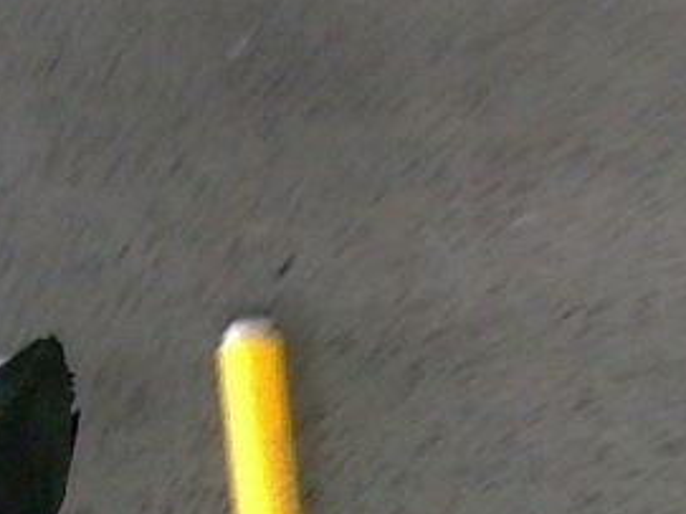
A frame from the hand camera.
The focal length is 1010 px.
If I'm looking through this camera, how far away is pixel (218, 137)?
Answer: 27.0 centimetres
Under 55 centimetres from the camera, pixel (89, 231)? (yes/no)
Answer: yes
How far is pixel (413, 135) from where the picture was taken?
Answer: 26.3 centimetres
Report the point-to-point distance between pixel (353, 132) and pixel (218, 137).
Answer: 3.6 centimetres
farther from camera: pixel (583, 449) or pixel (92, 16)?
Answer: pixel (92, 16)
